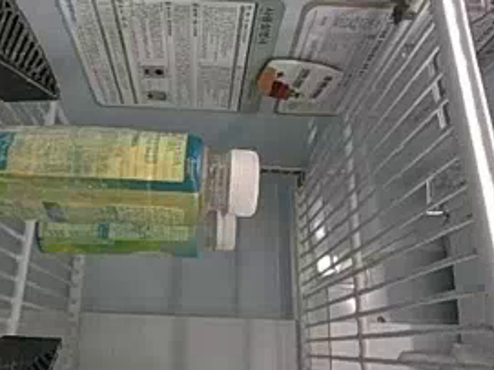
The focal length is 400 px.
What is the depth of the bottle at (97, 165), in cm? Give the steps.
Physical size: about 5.5 cm
Edge pixels: (96, 223), (99, 129)
Size in pixels = sqrt((99 - 96)^2 + (223 - 129)^2) = 94 px
Depth = focal length * physical size / size in pixels = 400 * 5.5 / 94 = 23.4 cm
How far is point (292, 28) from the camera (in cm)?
29.6
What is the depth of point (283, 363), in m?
0.466
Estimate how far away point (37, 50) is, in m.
0.160
